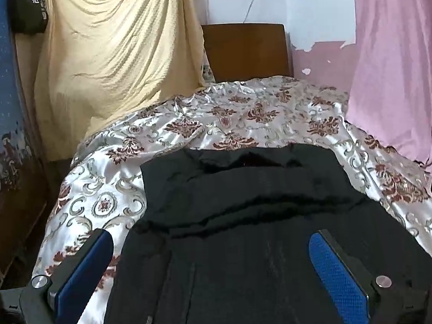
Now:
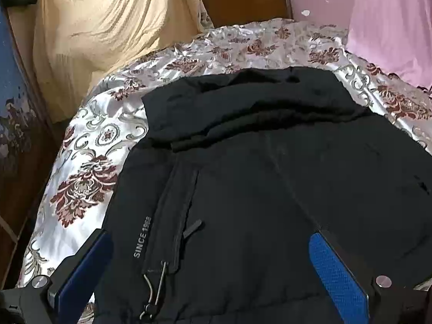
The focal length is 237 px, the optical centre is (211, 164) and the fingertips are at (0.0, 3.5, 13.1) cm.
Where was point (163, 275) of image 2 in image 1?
out of view
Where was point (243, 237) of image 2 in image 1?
out of view
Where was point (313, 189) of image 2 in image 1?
[306, 295]
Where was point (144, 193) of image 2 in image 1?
[144, 287]
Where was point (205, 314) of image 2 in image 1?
out of view
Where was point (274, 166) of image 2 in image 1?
[271, 268]
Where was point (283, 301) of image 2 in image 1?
out of view
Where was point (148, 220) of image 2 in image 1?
[149, 319]
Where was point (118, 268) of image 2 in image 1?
out of view
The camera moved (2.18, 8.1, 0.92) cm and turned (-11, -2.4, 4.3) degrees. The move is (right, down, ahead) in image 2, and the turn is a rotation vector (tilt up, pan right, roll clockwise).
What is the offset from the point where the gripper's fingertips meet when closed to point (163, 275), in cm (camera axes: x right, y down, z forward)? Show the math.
Same point in image 1: out of view, so can't triangulate
Estimated depth ≈ 20.4 cm
Right of the camera ≈ -4.6 cm
Down from the camera ≈ 10.6 cm
From the fingertips = (right, down, depth) − fingertips = (-4.6, 10.6, 20.4) − (0.0, 3.5, 13.1) = (-4.6, 7.1, 7.3) cm
Between the fingers? no
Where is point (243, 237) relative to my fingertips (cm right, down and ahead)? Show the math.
Same point in image 1: out of view, so can't triangulate
Estimated depth ≈ 22.1 cm
Right of the camera ≈ 3.1 cm
Down from the camera ≈ 7.1 cm
From the fingertips = (right, down, depth) − fingertips = (3.1, 7.1, 22.1) − (0.0, 3.5, 13.1) = (3.1, 3.6, 9.0) cm
Between the fingers? no
